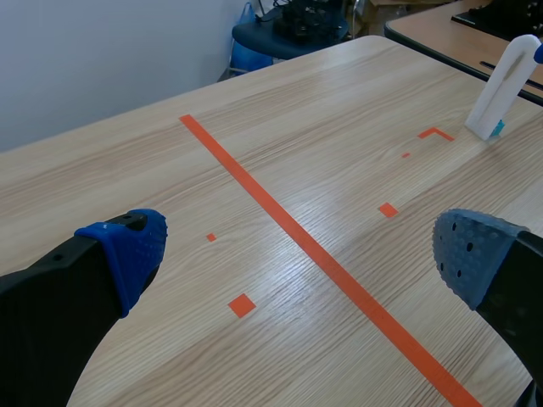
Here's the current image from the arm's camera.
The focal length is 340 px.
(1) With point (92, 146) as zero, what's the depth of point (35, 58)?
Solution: ~23.9 inches
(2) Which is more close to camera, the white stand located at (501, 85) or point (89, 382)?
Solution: point (89, 382)
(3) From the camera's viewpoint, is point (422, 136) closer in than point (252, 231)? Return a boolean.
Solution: false
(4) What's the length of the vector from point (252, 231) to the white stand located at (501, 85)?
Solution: ~16.2 inches
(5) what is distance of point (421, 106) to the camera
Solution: ~22.7 inches
